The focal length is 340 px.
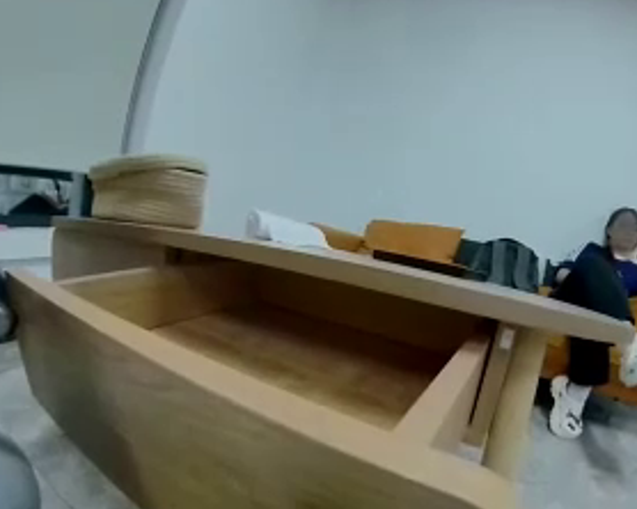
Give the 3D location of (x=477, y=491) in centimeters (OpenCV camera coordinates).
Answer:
(3.8, 5.8, 6.5)

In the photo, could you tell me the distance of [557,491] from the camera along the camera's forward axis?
0.554 metres

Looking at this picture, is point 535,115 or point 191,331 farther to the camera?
point 535,115

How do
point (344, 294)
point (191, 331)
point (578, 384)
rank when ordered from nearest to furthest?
1. point (191, 331)
2. point (344, 294)
3. point (578, 384)

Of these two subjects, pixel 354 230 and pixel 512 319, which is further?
pixel 354 230

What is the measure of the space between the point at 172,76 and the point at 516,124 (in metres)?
1.737

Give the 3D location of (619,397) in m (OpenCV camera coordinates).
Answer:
(1.105, 0.471, 0.884)

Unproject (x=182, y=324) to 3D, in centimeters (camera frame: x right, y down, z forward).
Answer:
(-15.9, 7.4, 40.1)

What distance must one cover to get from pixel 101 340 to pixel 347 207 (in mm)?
2124

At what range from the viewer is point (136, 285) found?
355 millimetres

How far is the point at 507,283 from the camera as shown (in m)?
1.425

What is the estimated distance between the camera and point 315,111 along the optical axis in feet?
7.927

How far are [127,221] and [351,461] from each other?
0.557 m

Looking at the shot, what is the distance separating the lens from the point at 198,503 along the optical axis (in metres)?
0.121

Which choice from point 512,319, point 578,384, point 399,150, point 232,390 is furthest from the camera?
point 399,150

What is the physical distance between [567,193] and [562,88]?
2.066ft

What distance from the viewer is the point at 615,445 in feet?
2.553

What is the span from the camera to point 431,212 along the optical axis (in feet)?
6.429

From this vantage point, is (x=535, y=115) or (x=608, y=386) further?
(x=535, y=115)

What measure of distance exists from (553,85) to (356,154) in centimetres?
122.2

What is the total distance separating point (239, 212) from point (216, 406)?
211.0 cm

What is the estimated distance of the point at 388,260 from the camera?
1.683ft

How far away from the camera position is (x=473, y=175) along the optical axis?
186.1 centimetres
